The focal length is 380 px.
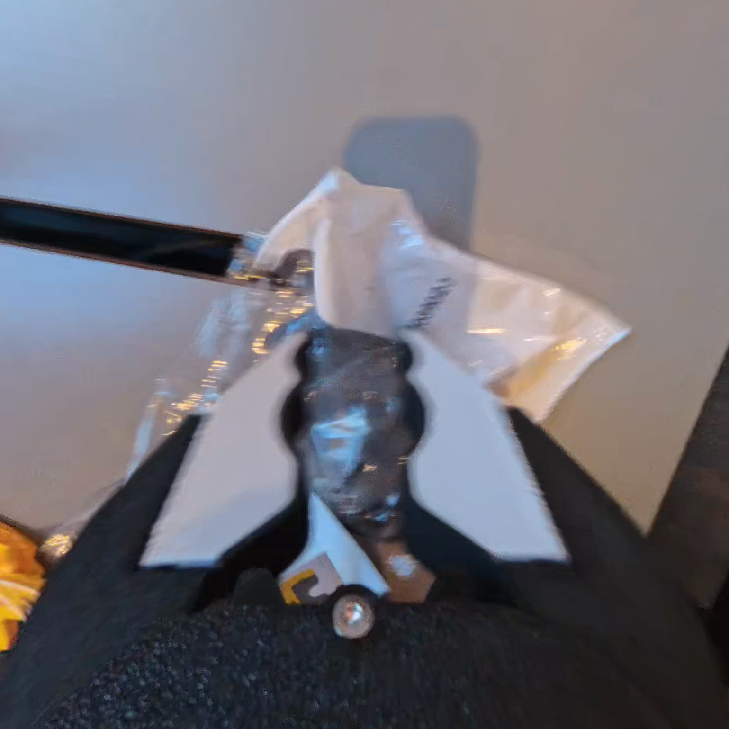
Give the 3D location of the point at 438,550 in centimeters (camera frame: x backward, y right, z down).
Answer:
(-7.0, 1.3, 3.4)

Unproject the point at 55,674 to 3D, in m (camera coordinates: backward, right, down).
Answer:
(-0.047, -0.040, 0.040)

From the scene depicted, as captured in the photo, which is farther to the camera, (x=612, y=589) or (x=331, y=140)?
(x=331, y=140)

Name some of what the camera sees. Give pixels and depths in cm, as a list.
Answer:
- thin black rod (74, 232): 16.6 cm
- grey table (345, 40): 13.7 cm

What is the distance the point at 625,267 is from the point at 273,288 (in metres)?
0.13

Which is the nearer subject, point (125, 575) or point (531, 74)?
point (125, 575)

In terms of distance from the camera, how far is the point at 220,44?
0.14 meters

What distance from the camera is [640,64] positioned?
0.419 feet

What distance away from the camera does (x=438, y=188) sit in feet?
0.47

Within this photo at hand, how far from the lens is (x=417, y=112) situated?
0.456 feet

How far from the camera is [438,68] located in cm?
13.5

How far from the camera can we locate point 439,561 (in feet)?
0.23

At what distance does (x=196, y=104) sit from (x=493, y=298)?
0.14 meters

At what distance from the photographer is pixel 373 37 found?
135 mm

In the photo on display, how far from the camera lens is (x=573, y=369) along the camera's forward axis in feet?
0.49

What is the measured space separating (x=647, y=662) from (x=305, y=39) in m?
0.19

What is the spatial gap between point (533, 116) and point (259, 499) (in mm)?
150

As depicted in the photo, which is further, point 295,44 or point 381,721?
point 295,44
